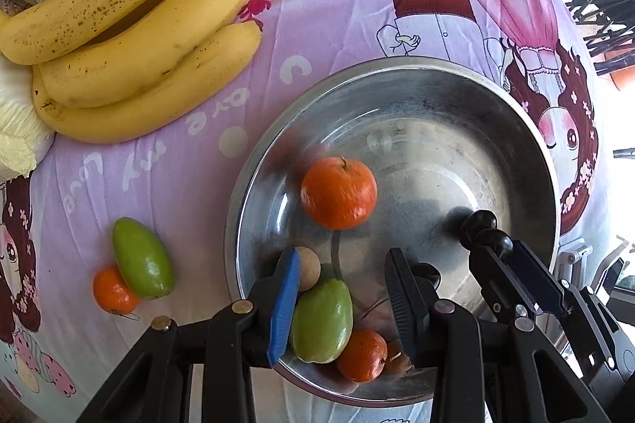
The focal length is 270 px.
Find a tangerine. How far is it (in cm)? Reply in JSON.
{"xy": [362, 361], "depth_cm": 14.7}
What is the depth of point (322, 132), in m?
0.156
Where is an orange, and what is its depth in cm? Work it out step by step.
Position in the image: (337, 194)
Edge pixels: (300, 193), (377, 193)
Apparent span = 377 - 300 = 77 px
Real span ≈ 4.0 cm
Depth = focal length × real span / apparent span = 270 × 4.0 / 77 = 14.0 cm
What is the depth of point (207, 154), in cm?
15.7
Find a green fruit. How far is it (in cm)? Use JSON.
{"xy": [323, 321], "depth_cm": 14.0}
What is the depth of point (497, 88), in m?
0.152
